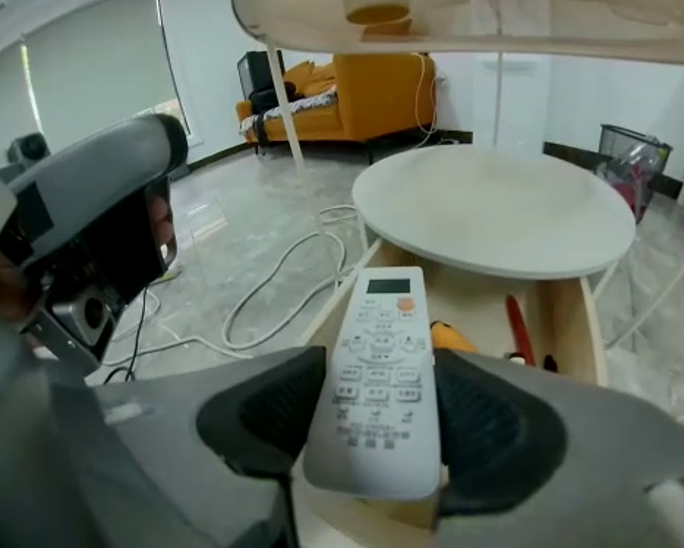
1. Range to the remote control at pixel (375,374)? In cm, please.
Around 9.7 centimetres
2. How far away does point (303,306) sit from the point where this was shot? In cm, please.
Around 43.8 centimetres
3. Based on this photo, what's the distance between point (284,147) and the remote control at pixel (375,374)? In cm, please.
Around 241.9 centimetres
